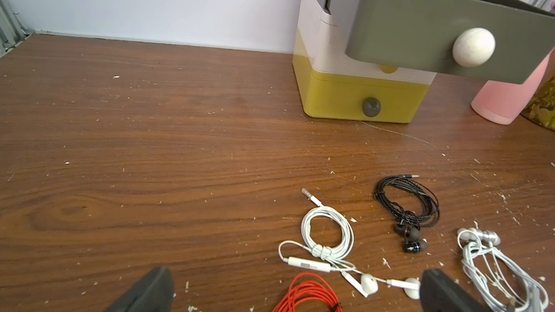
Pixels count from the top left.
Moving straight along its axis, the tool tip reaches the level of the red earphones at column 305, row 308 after 0.05 m.
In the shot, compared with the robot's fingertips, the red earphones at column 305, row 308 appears lower.
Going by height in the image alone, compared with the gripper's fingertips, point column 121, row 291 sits lower.
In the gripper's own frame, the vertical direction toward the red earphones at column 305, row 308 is down.
